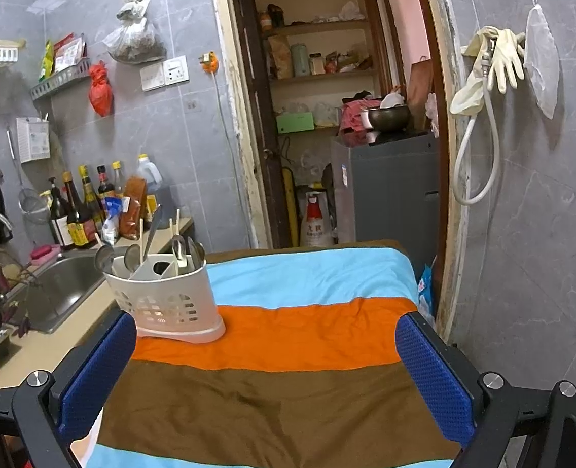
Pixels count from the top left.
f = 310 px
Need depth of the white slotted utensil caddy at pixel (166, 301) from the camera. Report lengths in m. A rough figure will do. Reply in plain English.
Somewhere near 0.43 meters.
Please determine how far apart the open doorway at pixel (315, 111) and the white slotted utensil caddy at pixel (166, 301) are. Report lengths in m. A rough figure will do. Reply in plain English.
Best guess: 2.01 meters.
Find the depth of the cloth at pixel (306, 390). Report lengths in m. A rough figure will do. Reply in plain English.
Its depth is about 0.35 meters.
